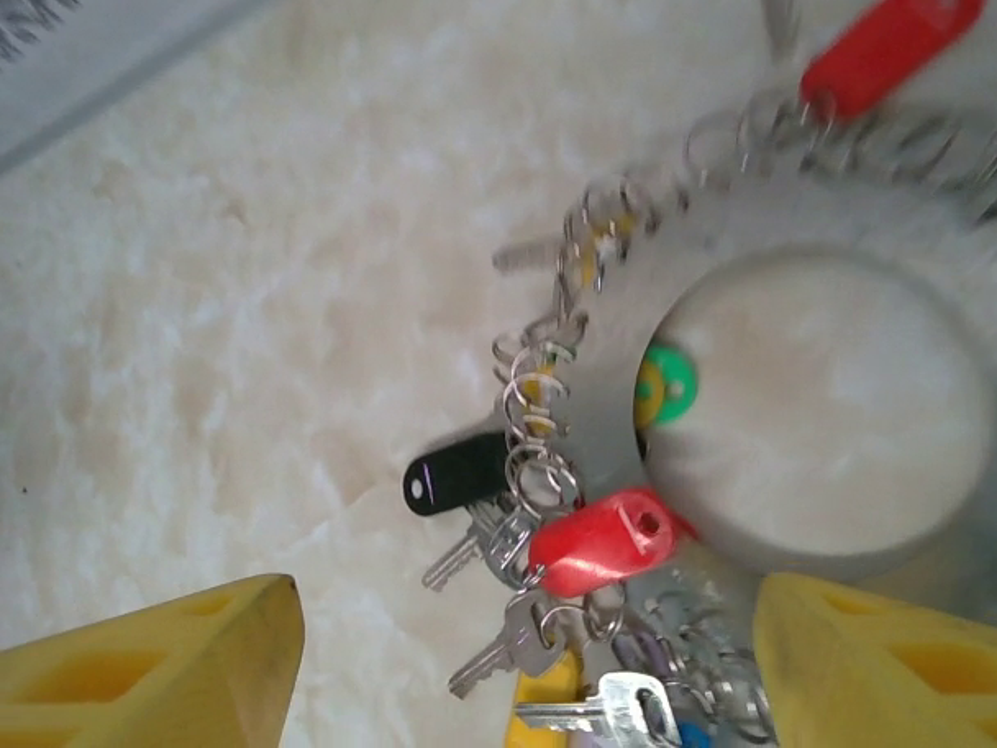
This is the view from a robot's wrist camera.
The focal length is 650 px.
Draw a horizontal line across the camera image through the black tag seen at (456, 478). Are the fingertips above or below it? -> Below.
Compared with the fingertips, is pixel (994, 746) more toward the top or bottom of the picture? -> Bottom.
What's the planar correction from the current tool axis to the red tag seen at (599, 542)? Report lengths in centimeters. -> Right 2.0 cm; down 5.0 cm.
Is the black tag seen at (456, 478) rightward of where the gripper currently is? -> No.
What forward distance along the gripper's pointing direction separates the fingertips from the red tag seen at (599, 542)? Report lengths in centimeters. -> 7.0 cm.
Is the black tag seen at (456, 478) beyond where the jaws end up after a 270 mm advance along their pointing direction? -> No.
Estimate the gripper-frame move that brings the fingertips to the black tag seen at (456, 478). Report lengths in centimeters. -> Left 2.4 cm; down 6.2 cm; forward 11.7 cm.
